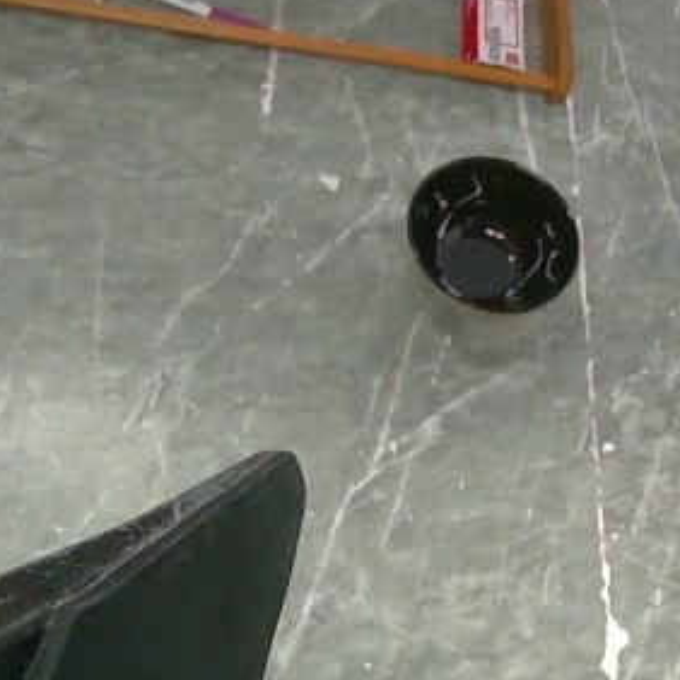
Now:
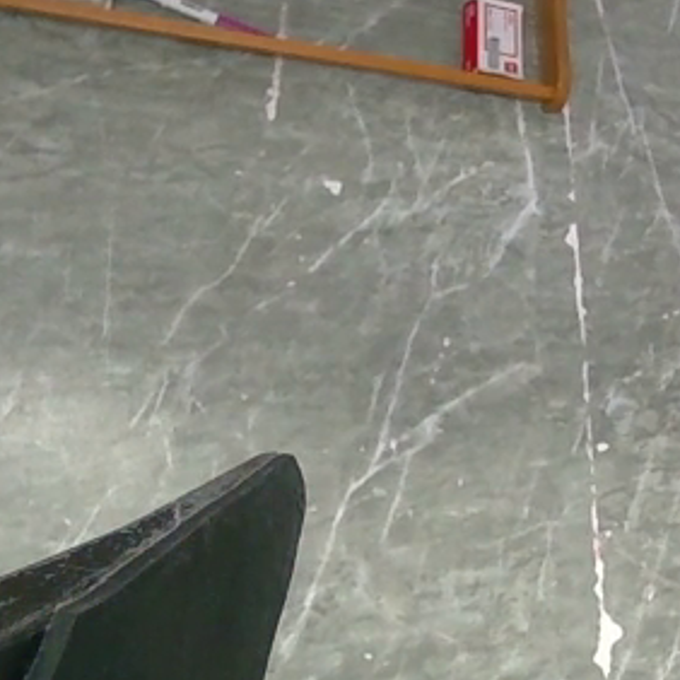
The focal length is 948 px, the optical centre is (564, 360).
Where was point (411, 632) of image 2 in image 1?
[412, 640]
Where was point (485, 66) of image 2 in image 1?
[486, 57]
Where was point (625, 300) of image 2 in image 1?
[631, 296]
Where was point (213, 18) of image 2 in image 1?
[206, 10]
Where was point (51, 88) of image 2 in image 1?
[41, 83]
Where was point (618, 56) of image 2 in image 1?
[622, 46]
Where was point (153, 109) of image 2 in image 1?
[145, 105]
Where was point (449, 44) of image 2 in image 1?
[449, 35]
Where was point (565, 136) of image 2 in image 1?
[568, 128]
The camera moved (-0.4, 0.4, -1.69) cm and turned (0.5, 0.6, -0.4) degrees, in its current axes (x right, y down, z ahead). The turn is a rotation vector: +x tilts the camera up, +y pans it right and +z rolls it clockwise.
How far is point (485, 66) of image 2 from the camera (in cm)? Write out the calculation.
Same point in image 1: (486, 57)
Lens distortion: small
With the camera's turn undone = (486, 57) rotated by (-0.5, -0.6, 0.4) degrees = (478, 65)
Parallax in x = 478 − 485 = -7 px, too small to triangulate
Estimated depth ≈ 72.0 cm
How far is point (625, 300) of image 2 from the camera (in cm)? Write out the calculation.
Same point in image 1: (631, 296)
Lens distortion: small
With the camera's turn undone = (631, 296) rotated by (-0.5, -0.6, 0.4) degrees = (621, 305)
Parallax in y = 305 − 300 = 5 px, too small to triangulate
Estimated depth ≈ 70.9 cm
